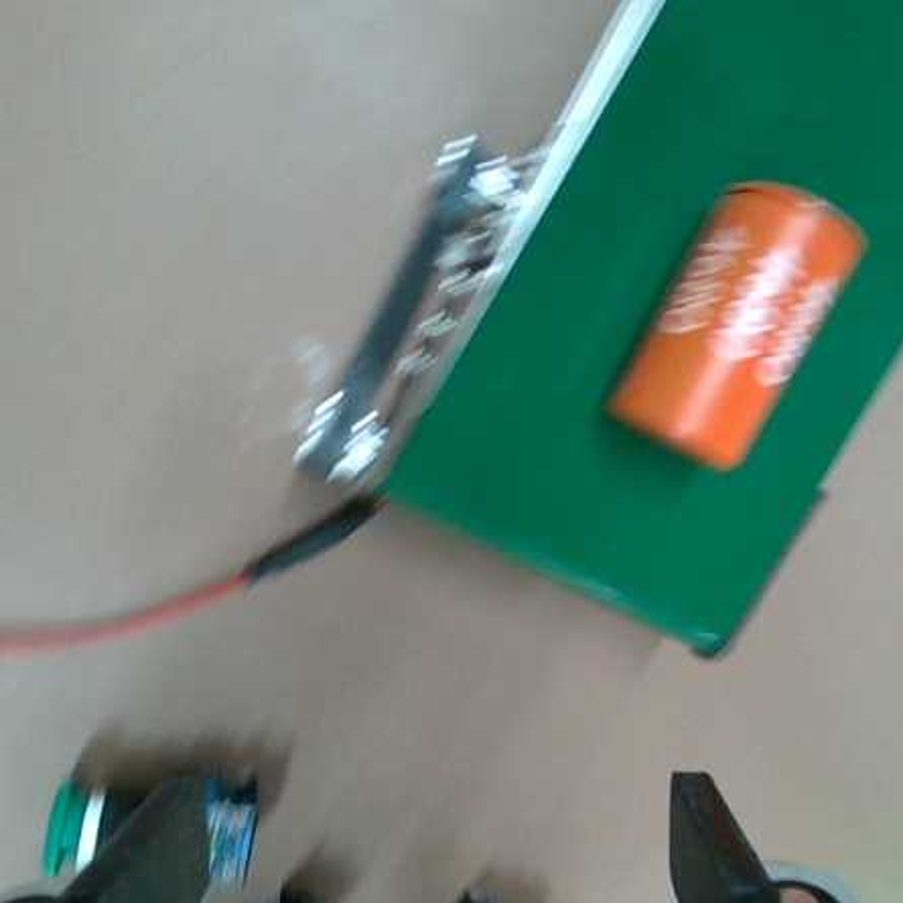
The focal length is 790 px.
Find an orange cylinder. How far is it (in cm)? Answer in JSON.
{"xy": [774, 258], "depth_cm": 24.8}
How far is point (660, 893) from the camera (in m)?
0.42
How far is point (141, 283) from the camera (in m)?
0.29
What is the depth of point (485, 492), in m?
0.27
